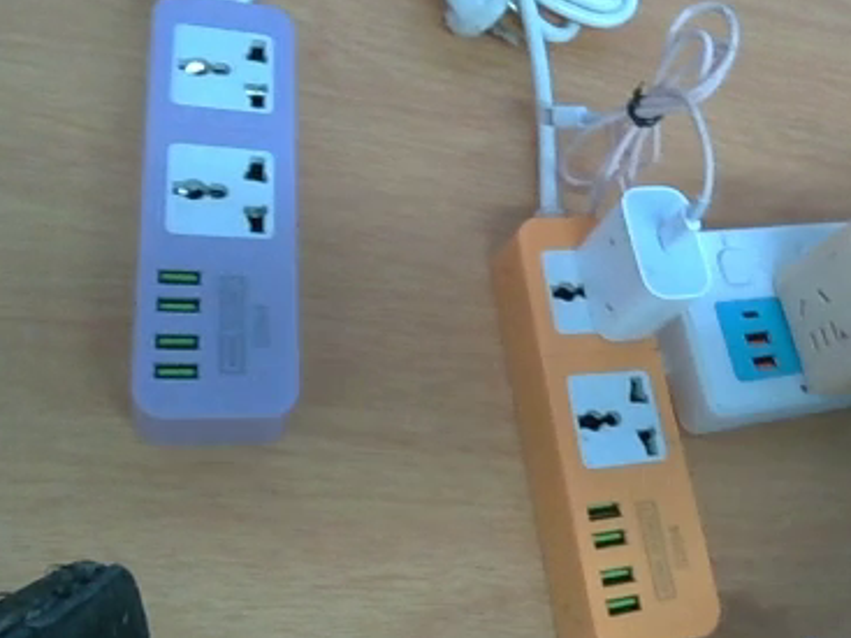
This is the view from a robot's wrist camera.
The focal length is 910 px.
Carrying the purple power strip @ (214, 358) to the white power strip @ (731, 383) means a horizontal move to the right in the frame.
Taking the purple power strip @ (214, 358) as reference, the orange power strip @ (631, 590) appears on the right side in the photo.
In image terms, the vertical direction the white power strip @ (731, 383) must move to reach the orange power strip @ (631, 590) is down.
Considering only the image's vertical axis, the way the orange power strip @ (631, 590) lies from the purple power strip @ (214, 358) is down.
